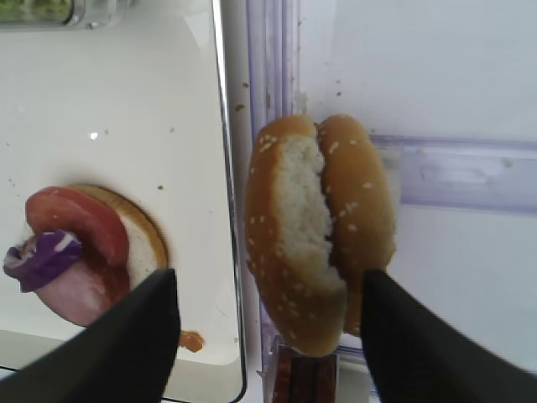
**After going 6.6 cm forward, am I still short of the tomato slice @ [65, 209]? Reply YES or NO.**
YES

**Say how far the tool tip is from the pale bottom bun @ [148, 255]. Answer in cm. A rough figure will do. Leave out the unit.**
13

**How far should the hand move laterally to line up with the tomato slice @ [65, 209] in cm? A rough figure will do.**
left: 11

